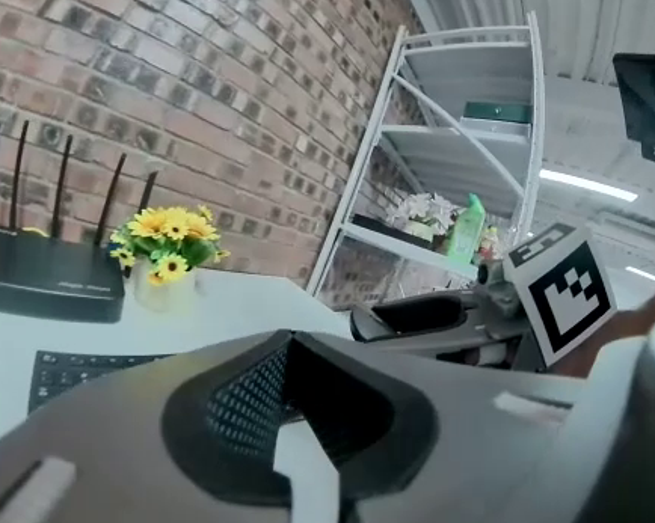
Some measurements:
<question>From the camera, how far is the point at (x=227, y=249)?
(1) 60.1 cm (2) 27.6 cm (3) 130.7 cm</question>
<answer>1</answer>
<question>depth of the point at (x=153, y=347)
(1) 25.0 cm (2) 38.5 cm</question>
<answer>1</answer>
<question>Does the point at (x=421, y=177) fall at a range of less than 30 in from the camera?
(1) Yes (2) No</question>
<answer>2</answer>
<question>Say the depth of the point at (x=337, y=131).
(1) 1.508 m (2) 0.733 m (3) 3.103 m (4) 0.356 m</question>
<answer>2</answer>
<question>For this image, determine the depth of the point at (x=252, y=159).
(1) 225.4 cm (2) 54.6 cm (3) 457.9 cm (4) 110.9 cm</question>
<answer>2</answer>
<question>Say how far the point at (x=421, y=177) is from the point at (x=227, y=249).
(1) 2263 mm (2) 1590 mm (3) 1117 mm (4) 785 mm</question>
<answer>3</answer>
